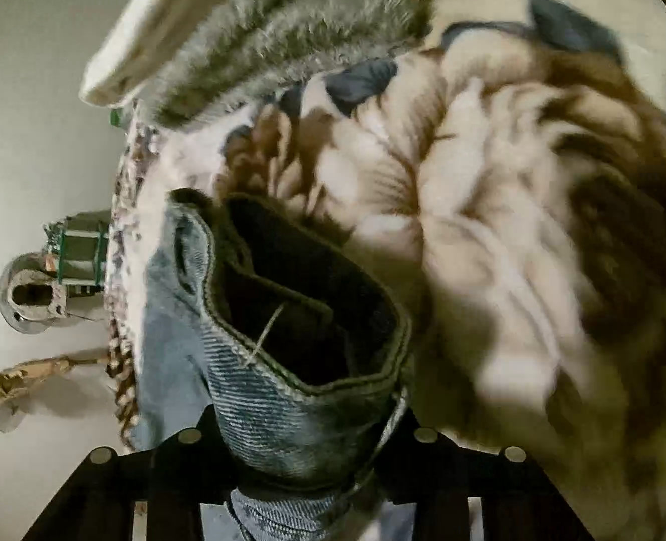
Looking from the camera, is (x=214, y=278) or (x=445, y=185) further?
(x=445, y=185)

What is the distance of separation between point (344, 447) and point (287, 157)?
151 mm

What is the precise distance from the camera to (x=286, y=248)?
0.395 feet

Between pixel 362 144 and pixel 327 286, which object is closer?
pixel 327 286

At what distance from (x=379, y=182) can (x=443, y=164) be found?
3.0 cm

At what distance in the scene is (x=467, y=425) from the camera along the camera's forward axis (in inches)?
3.72

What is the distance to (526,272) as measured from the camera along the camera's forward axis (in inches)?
3.55

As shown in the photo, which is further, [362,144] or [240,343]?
[362,144]

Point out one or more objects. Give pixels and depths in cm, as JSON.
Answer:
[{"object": "brown-and-cream floral blanket", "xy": [534, 233], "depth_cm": 8.9}, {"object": "grey furry throw", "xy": [289, 32], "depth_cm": 14.6}]

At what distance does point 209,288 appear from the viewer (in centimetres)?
8.0

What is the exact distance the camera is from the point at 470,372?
9.7 centimetres

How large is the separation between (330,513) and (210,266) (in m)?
0.082

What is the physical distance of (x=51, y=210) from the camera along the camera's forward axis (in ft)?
3.927

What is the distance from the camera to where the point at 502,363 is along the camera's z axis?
0.090 metres

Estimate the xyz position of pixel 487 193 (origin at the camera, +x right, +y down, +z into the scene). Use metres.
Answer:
(0.056, -0.029, 0.101)

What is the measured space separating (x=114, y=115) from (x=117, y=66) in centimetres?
164.6

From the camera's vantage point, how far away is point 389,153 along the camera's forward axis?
0.419 feet

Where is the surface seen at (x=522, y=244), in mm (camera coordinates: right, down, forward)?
(65, -10, 92)
